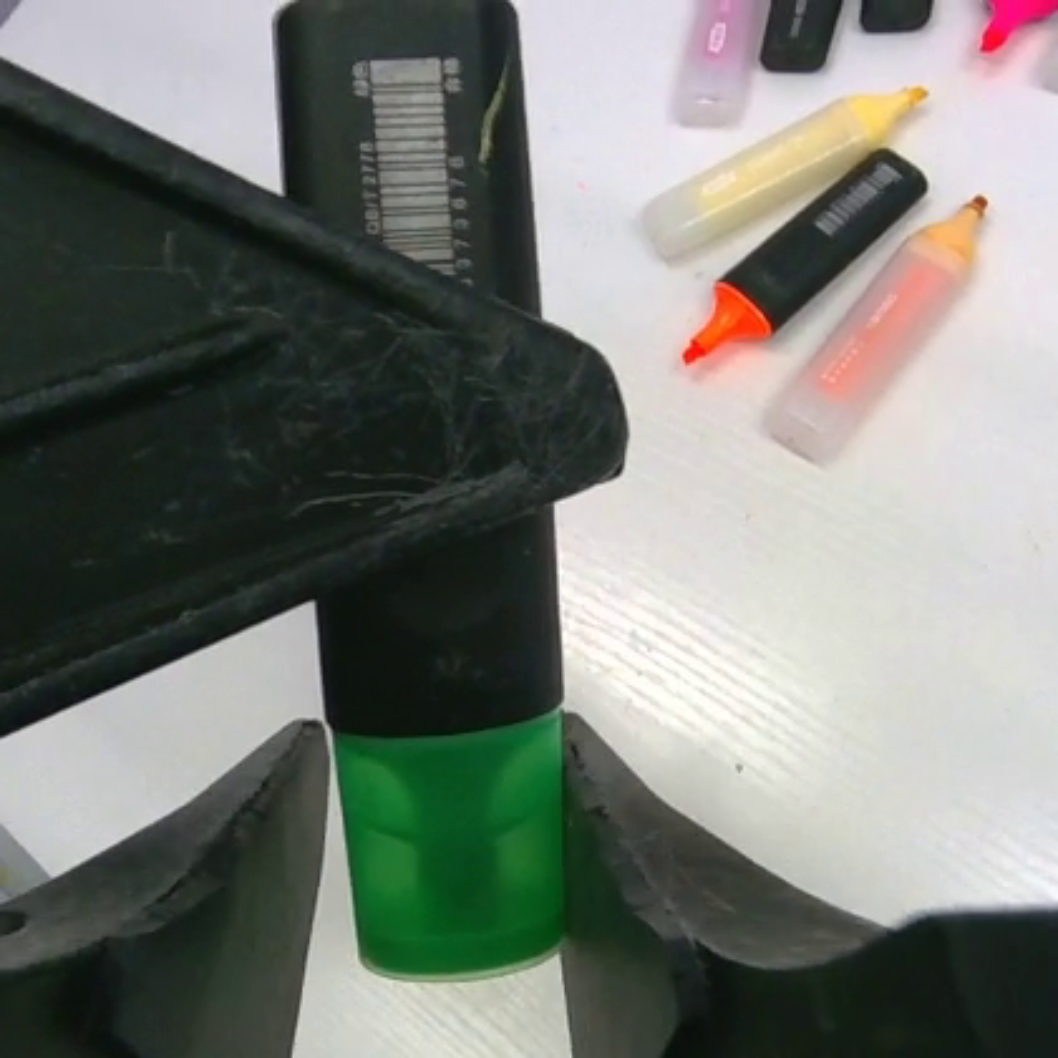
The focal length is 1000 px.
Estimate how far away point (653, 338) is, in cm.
35.3
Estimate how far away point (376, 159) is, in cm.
10.1
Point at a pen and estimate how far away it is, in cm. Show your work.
Location: (824, 404)
Edge pixels: (790, 447), (986, 204)
Apparent span = sqrt((986 - 790)**2 + (447 - 204)**2) = 312 px
Actual span ~ 10.2 cm
Depth = focal length * actual span / apparent span = 1000 * 10.2 / 312 = 32.7 cm
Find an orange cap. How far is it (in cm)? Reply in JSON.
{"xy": [734, 321], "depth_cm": 33.3}
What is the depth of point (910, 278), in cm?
31.8
